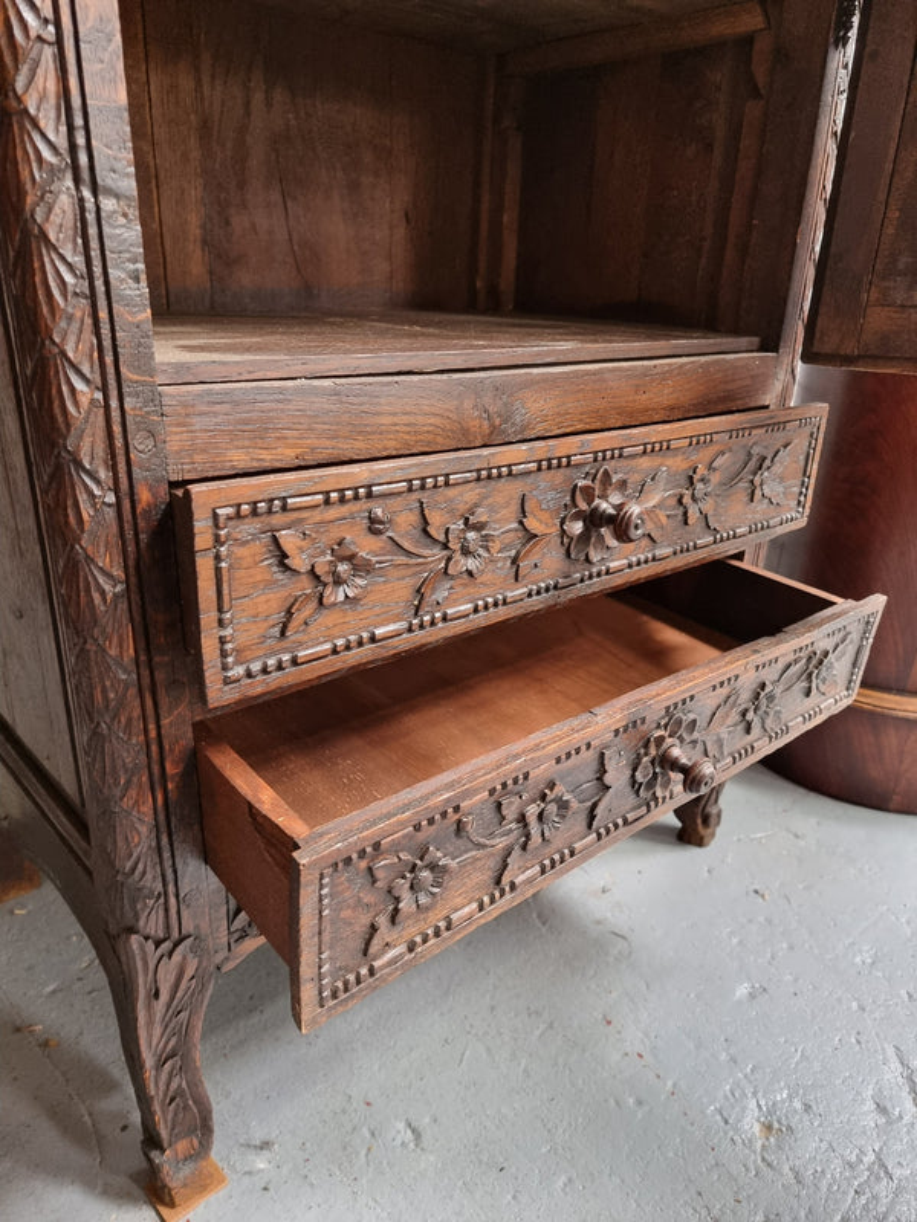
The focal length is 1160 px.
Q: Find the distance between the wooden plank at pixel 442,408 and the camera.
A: Approx. 30.8 in
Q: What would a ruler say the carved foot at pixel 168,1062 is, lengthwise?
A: Approx. 8.0 in
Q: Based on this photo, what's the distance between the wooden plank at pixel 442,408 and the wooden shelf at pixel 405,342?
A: Approx. 3.8 in
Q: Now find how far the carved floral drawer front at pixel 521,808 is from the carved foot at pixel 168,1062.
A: Approx. 12.8 in
